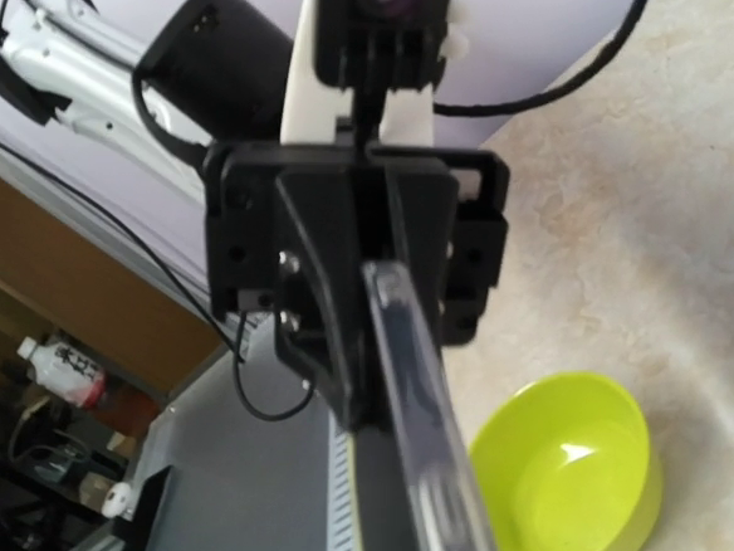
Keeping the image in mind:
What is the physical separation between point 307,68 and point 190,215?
602 millimetres

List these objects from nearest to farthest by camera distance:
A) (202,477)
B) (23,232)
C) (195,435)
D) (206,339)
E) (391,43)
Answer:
(391,43) < (202,477) < (195,435) < (23,232) < (206,339)

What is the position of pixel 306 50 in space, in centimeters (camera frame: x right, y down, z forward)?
(-1.9, -6.9, 19.0)

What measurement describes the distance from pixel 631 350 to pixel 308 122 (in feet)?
0.836

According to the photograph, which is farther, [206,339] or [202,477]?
[206,339]

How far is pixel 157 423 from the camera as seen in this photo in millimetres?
934

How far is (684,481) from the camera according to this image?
28.9 cm

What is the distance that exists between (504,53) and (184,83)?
19.23 inches

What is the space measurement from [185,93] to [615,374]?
28.2 centimetres

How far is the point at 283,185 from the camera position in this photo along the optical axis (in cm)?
18.0

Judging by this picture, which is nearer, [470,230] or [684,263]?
[470,230]

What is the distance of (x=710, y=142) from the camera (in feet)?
1.355

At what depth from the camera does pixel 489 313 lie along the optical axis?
49.4 cm

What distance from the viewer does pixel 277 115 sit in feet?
0.848

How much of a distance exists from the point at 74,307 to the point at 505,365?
1.446 m

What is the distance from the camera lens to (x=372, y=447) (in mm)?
136

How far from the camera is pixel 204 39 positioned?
242 millimetres

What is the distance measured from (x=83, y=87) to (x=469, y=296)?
0.905 feet

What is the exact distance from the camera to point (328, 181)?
0.181 metres

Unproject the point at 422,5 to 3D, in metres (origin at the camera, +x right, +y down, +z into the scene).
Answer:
(0.015, -0.072, 0.164)

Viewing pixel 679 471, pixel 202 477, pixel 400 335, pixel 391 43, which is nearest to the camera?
pixel 400 335

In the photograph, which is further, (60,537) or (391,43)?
(60,537)

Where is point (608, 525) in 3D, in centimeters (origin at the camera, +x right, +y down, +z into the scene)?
(12.1, 12.4, 29.7)
